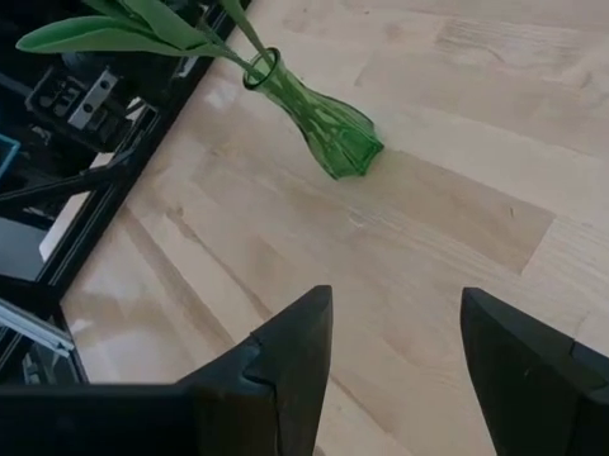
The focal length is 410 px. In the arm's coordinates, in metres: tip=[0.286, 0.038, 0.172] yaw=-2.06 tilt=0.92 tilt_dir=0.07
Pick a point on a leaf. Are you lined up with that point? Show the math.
Leaf: at (169, 25)
Spot straight below the gripper: (549, 352)
Offset right in the image ≈ -0.153 m
Offset up in the image ≈ 0.190 m
Image right, in the arm's axes = (cos(yaw), sin(yaw)) = (cos(-2.06), sin(-2.06)) = (-0.470, -0.883)
Image up, in the arm's axes = (-sin(yaw), cos(yaw)) = (0.883, -0.470)
Move = offset right × image right + offset up × image up = -0.153 × (-0.470, -0.883) + 0.190 × (0.883, -0.470) = (0.240, 0.046) m
Target = tip + move = (0.286, 0.038) + (0.240, 0.046) = (0.526, 0.084) m
Distance to move = √(0.240² + 0.046²) = 0.244 m
Lined up (within 0.02 m)? 0.244 ≥ 0.02, so no
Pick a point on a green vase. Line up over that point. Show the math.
Green vase: at (335, 127)
Spot straight below the gripper: (549, 352)
Offset right in the image ≈ -0.124 m
Offset up in the image ≈ 0.180 m
Image right, in the arm's axes = (cos(yaw), sin(yaw)) = (cos(-2.06), sin(-2.06)) = (-0.470, -0.883)
Image up, in the arm's axes = (-sin(yaw), cos(yaw)) = (0.883, -0.470)
Move = offset right × image right + offset up × image up = -0.124 × (-0.470, -0.883) + 0.180 × (0.883, -0.470) = (0.217, 0.025) m
Target = tip + move = (0.286, 0.038) + (0.217, 0.025) = (0.503, 0.063) m
Distance to move = √(0.217² + 0.025²) = 0.218 m
Lined up before moving (within 0.02 m)? 0.218 ≥ 0.02, so no
